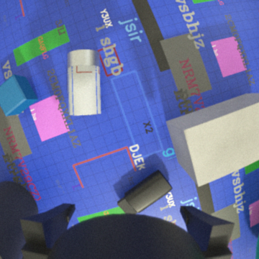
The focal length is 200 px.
Query: Which is farther from the spot the photo was taken from, the block @ (230, 135) or pixel (109, 104)?
Result: pixel (109, 104)
Query: dist the block @ (230, 135) to pixel (175, 113)?
Result: about 62 millimetres
Query: Report the depth value at the battery @ (83, 82).
Result: about 143 millimetres
Query: Estimate depth: pixel (175, 113).
Result: about 173 millimetres
Query: distance camera the plug @ (144, 193)
Result: about 166 millimetres
